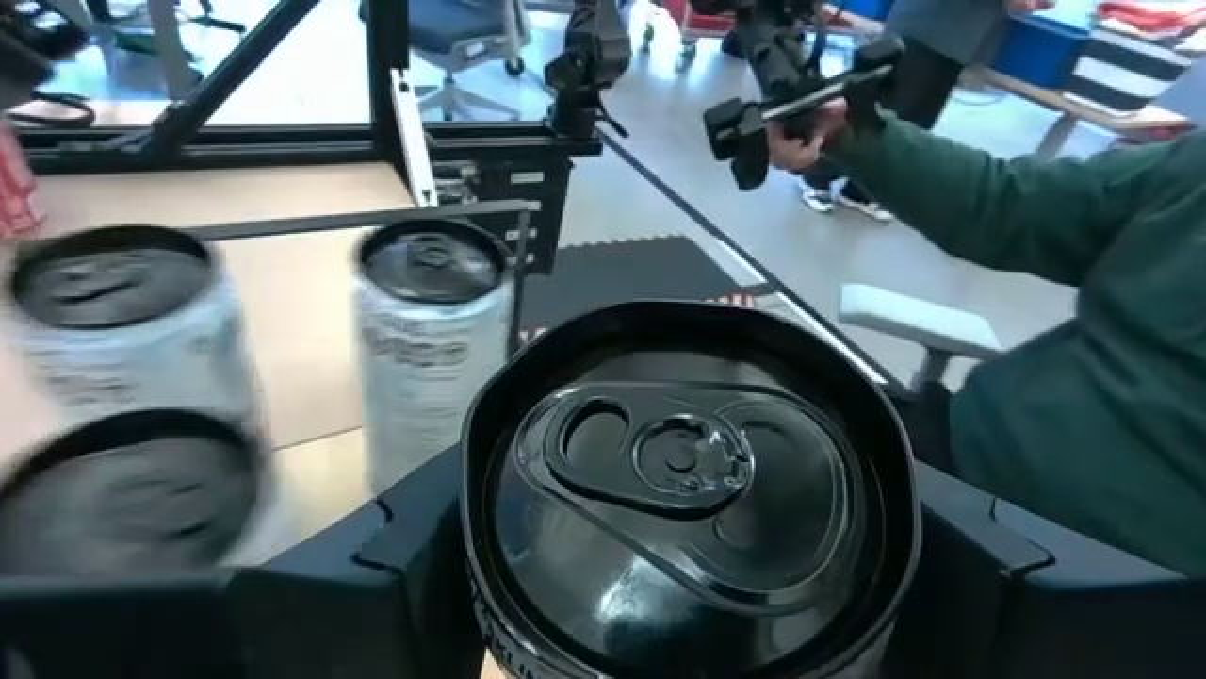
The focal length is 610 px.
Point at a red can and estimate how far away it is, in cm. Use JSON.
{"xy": [23, 214], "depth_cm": 48.9}
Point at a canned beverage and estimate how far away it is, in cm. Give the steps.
Location: (434, 272)
Endpoints: (361, 359), (506, 348)
Span in pixels = √((506 - 361)² + (359 - 348)²) = 145 px
True span ≈ 5.3 cm
Depth = focal length · true span / span in pixels = 610 · 5.3 / 145 = 22.3 cm
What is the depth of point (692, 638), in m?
0.065
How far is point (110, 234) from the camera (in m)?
0.196
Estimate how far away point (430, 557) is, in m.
0.068
